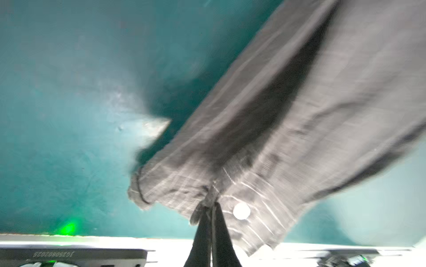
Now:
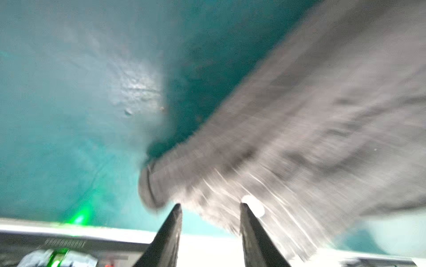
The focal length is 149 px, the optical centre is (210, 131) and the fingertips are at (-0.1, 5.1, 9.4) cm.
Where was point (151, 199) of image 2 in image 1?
[138, 198]
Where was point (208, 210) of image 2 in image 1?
[189, 208]
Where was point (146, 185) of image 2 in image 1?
[133, 186]
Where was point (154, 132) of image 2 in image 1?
[140, 142]
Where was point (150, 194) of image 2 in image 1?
[137, 194]
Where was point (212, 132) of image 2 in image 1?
[182, 139]
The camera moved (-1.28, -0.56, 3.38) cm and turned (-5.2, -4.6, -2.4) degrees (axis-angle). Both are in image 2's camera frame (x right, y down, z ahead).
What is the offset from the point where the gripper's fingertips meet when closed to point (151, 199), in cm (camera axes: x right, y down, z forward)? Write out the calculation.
Match in image 1: (138, 198)
Lens distortion: small
Corrected for the turn = (138, 198) rotated by (5.2, 4.6, 2.4) degrees = (152, 178)
Shift in y = 178 - 199 = -21 px
Pixels from centre = 178 - 131 = 47 px
Depth = (focal length * move down - pixels from centre * move ahead) / shift = (149 * (-0.56) - 47 * 3.38) / (-21) = (-83.44 - 158.86) / (-21) = -242.3 / (-21) = 11.5 cm
Right of the camera ~ -4.6 cm
Down from the camera ~ 4.8 cm
From the fingertips = (right, down, depth) - fingertips = (-4.6, 4.8, 11.5) - (-0.1, 5.1, 9.4) = (-4.5, -0.3, 2.1) cm
Between the fingers? no
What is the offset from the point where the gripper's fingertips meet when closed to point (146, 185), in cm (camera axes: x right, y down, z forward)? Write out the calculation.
Match in image 1: (133, 186)
Lens distortion: small
Corrected for the turn = (133, 186) rotated by (5.2, 4.6, 2.4) degrees = (148, 167)
Shift in y = 167 - 185 = -18 px
Pixels from centre = 167 - 131 = 36 px
Depth = (focal length * move down - pixels from centre * move ahead) / shift = (149 * (-0.56) - 36 * 3.38) / (-18) = (-83.44 - 121.68) / (-18) = -205.12 / (-18) = 11.4 cm
Right of the camera ~ -5.0 cm
Down from the camera ~ 3.8 cm
From the fingertips = (right, down, depth) - fingertips = (-5.0, 3.8, 11.4) - (-0.1, 5.1, 9.4) = (-4.9, -1.3, 2.0) cm
Between the fingers? no
